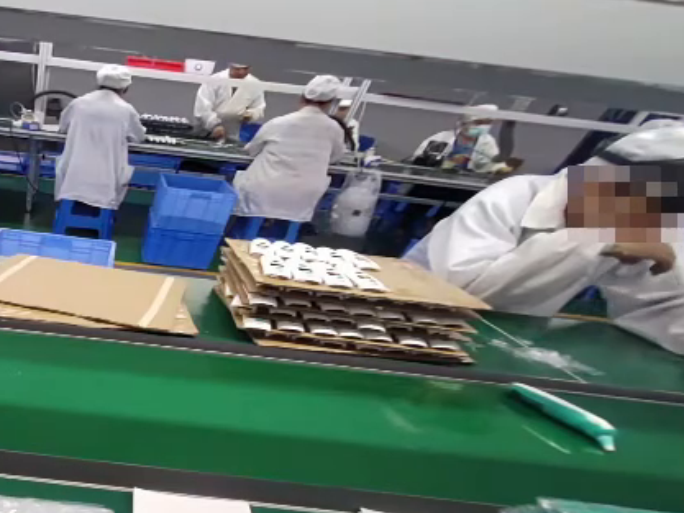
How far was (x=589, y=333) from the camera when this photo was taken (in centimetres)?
151.4

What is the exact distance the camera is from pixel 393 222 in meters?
5.559

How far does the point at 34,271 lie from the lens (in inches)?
32.87

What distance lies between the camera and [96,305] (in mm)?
766

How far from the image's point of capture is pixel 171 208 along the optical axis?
9.412 feet

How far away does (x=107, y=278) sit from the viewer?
0.901 m
